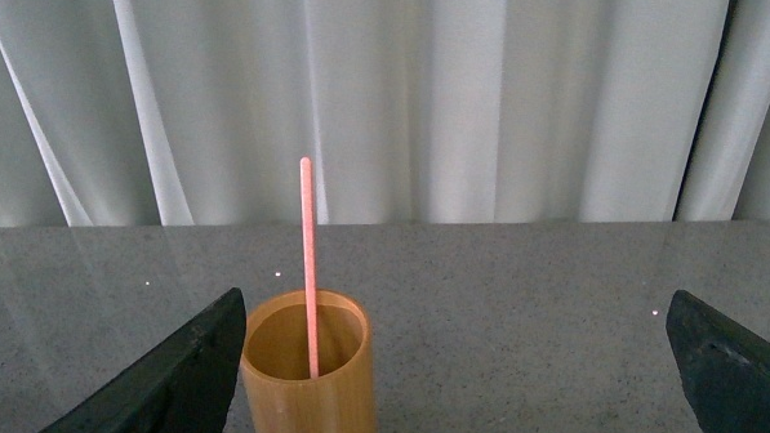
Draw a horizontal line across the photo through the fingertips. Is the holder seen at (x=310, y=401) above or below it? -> below
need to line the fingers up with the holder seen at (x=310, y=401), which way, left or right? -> left
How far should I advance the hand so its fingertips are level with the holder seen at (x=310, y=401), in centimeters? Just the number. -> 11.0
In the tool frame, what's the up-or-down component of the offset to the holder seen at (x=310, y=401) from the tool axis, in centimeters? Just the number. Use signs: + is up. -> -17.5
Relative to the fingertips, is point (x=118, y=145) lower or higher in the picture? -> higher
